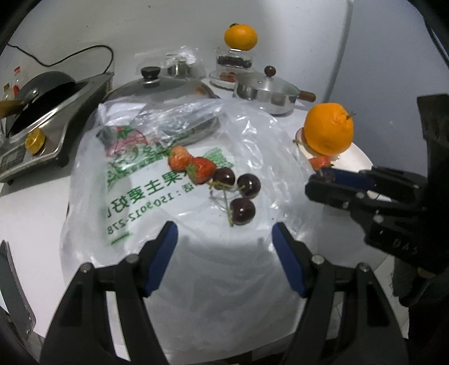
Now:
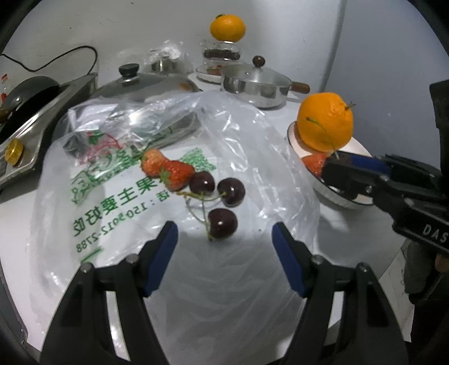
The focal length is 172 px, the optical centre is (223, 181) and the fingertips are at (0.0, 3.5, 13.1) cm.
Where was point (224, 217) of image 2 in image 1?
[245, 205]
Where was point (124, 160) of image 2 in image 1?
[150, 155]
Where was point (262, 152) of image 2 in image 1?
[276, 153]
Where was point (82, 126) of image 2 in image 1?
[112, 121]
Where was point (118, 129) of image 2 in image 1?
[146, 126]
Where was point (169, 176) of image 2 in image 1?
[196, 170]
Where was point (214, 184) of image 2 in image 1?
[234, 178]
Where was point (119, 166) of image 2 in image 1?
[145, 160]
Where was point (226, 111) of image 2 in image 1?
[246, 117]
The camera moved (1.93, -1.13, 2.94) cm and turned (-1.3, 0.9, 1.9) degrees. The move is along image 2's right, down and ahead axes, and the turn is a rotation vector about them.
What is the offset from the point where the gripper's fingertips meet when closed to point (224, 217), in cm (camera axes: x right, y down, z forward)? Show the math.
In image 1: (245, 205)
Lens distortion: small
Corrected for the turn = (245, 205) rotated by (1.3, -0.9, -1.9) degrees = (243, 200)
Shift in x = 243 - 224 = 19 px
Pixels from centre = 243 - 223 = 20 px
Depth = (focal length * move right - pixels from centre * move ahead) / shift = (172 * 1.93 - 20 * 2.94) / 19 = (331.96 - 58.8) / 19 = 273.16 / 19 = 14.4 cm
Right of the camera = (x - centre x) * depth / focal length = (224 - 223) * 14.4 / 172 = 0.1 cm
Down from the camera = (y - centre y) * depth / focal length = (217 - 181) * 14.4 / 172 = 3.0 cm
Offset = (right, down, depth) - fingertips = (0.1, 3.0, 14.4) - (0.0, 3.5, 13.1) = (0.1, -0.5, 1.3) cm
If I closed now, would that point be between the fingertips? maybe
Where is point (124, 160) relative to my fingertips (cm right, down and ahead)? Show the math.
In image 1: (150, 155)
Lens distortion: too large to triangulate
Depth ~ 19.8 cm
Right of the camera ~ -12.9 cm
Down from the camera ~ -2.8 cm
Offset = (right, down, depth) - fingertips = (-12.9, -2.8, 19.8) - (0.0, 3.5, 13.1) = (-12.9, -6.3, 6.7) cm
If I closed now, would that point be between the fingertips? no
